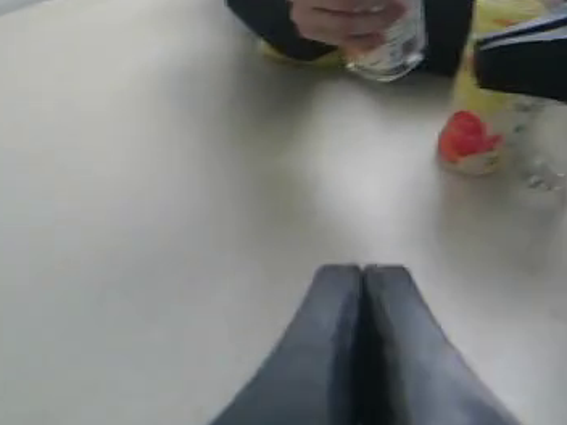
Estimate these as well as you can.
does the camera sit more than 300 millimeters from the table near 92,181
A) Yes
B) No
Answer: A) Yes
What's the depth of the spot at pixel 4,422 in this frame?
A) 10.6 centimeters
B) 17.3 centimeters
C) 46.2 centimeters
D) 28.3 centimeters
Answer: C) 46.2 centimeters
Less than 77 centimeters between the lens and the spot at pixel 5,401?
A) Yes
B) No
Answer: A) Yes
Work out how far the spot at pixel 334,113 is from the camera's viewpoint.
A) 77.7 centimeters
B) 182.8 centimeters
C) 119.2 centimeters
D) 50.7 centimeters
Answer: A) 77.7 centimeters
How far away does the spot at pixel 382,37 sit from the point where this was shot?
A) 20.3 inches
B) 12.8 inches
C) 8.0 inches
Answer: A) 20.3 inches
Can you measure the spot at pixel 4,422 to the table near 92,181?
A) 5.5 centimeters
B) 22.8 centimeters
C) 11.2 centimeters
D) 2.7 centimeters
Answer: B) 22.8 centimeters
